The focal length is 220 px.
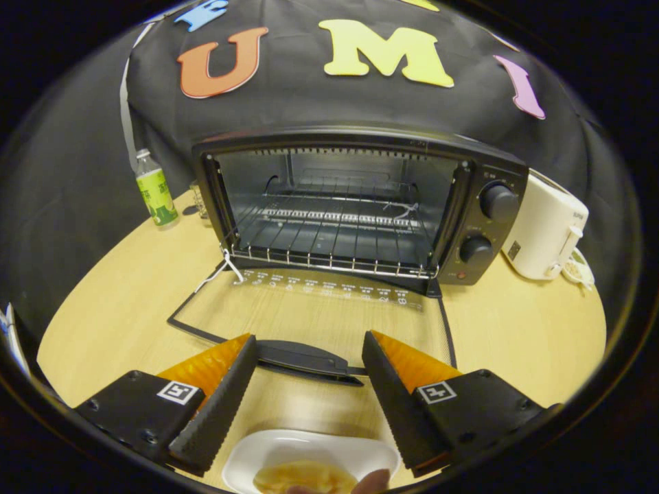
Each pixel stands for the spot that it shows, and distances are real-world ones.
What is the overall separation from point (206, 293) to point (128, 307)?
0.136 m

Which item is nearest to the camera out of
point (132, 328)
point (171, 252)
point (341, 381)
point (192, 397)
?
point (192, 397)

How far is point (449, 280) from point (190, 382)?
26.3 cm

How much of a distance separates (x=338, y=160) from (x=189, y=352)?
0.404m

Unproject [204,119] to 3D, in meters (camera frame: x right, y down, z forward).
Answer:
(-0.339, -0.422, 0.458)

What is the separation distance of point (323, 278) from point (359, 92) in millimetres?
503

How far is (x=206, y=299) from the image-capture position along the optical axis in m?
0.239

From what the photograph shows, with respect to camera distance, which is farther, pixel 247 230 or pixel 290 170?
pixel 290 170

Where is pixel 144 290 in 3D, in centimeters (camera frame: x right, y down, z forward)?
(-26.8, 7.0, 24.0)

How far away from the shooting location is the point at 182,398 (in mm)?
50

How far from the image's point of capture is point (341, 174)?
0.399m

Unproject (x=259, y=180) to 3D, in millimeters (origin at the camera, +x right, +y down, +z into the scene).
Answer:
(-100, -112, 301)

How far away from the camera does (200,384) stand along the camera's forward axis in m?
0.070

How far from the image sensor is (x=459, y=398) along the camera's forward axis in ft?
0.178

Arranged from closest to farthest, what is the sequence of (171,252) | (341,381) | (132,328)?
1. (341,381)
2. (132,328)
3. (171,252)

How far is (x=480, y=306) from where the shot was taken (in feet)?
0.754

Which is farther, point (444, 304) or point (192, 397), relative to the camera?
point (444, 304)

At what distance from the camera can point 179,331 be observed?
0.194 metres

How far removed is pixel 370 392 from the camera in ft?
0.508

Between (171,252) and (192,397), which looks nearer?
(192,397)

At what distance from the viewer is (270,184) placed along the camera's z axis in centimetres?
34.2

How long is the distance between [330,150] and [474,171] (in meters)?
0.122

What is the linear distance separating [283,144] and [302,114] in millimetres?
400
